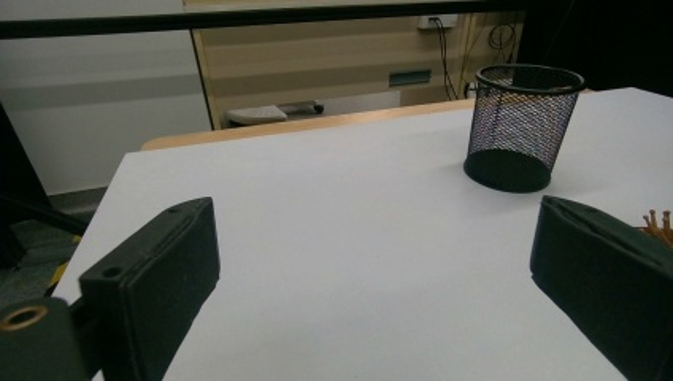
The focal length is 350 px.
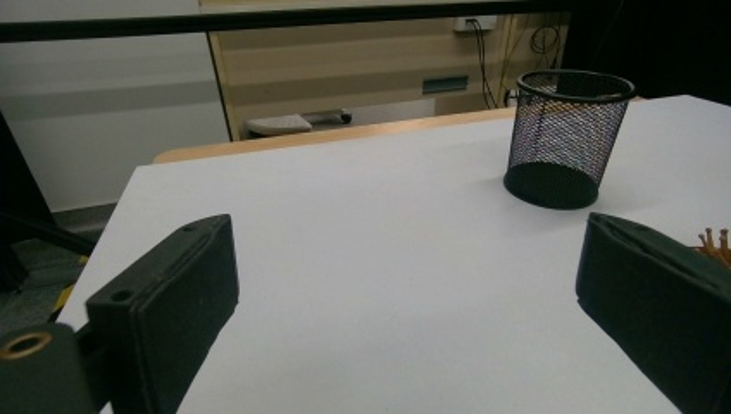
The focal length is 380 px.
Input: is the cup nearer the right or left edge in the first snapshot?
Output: right
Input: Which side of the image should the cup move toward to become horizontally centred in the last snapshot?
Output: left
